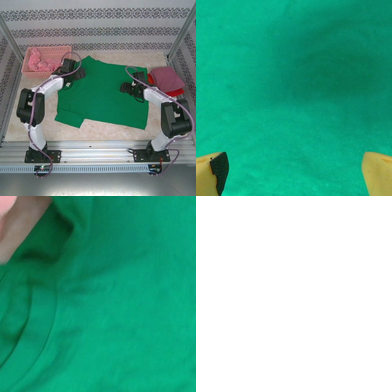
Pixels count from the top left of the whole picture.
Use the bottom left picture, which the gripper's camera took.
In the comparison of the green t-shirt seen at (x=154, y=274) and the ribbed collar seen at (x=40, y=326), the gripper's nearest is the ribbed collar.
